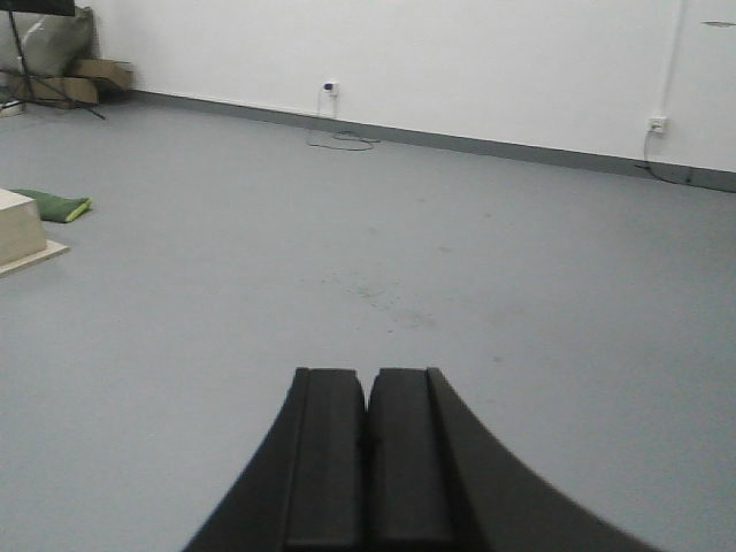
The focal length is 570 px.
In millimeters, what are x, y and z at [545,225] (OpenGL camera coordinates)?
(780, 131, -2547)

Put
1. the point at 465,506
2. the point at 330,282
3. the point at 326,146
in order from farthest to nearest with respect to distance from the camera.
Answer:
the point at 326,146, the point at 330,282, the point at 465,506

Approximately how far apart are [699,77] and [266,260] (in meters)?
2.370

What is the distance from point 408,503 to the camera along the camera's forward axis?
0.349 ft

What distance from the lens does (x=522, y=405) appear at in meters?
1.463

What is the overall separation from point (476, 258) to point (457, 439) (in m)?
2.161

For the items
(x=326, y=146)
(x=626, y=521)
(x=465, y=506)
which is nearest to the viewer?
(x=465, y=506)

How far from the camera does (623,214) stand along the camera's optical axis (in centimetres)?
268.3

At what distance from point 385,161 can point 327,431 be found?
339.5 centimetres

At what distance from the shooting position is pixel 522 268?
2161 mm

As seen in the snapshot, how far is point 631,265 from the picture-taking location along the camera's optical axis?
219.8 centimetres

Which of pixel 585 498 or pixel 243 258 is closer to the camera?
pixel 585 498

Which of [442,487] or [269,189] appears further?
[269,189]

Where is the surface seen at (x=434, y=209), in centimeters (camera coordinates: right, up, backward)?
(30.3, 21.7, -271.4)

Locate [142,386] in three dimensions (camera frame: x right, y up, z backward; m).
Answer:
(-0.604, -0.349, -1.509)

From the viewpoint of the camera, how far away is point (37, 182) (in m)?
3.081

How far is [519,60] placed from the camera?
10.869 feet

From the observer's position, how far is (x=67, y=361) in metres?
1.610

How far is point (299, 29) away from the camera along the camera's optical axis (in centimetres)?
395.3

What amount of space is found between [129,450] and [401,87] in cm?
297.6

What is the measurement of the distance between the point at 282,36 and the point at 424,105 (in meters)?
1.186

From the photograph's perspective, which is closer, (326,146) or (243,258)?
(243,258)

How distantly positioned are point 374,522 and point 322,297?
1.856m
